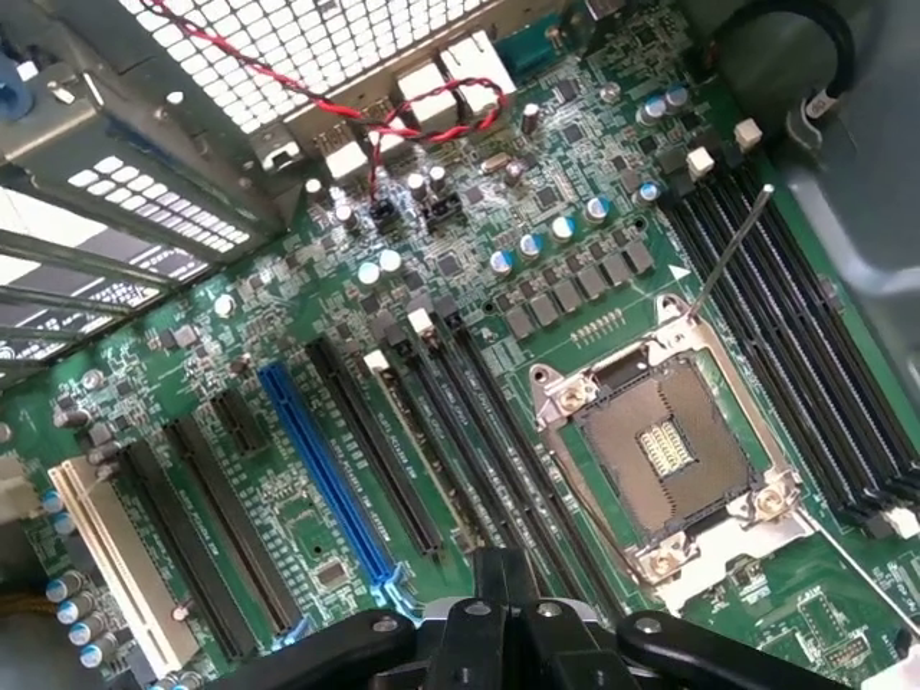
Prompt: How wide does the bare CPU socket measure? Tell me briefly.
Response: The bare CPU socket: about 4.9 centimetres.

Prompt: what depth is the bare CPU socket at
Tell me briefly.
Response: Somewhere near 21.6 centimetres.

